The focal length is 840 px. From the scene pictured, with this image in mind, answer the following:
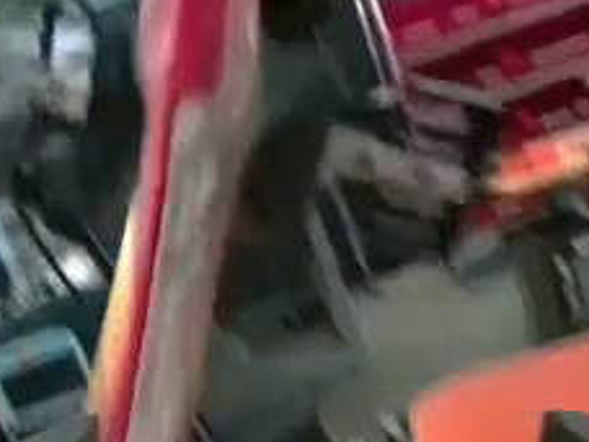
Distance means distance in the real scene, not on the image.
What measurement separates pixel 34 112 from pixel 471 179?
0.140m

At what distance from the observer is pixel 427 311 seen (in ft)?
12.431

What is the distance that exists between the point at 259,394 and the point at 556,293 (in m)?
2.477

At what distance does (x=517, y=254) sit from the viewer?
2966mm

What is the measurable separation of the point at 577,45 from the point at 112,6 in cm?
384.8

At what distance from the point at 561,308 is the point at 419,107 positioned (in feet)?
8.701

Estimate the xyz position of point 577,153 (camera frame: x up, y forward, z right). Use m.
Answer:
(0.211, 2.821, 0.915)

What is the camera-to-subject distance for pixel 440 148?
0.274 meters

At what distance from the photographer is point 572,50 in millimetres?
3814

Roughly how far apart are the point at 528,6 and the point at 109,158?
12.458ft

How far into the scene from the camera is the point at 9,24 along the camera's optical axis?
10.39 inches

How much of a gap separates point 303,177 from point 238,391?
0.935 feet

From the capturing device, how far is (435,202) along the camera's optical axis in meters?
0.277

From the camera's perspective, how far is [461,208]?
10.81 inches

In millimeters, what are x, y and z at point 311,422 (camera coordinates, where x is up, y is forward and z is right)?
(-127, 521, 10)

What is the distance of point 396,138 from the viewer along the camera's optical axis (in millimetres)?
273

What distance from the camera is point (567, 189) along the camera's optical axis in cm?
286.0

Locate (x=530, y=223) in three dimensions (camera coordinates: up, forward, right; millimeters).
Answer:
(-15, 2909, 796)
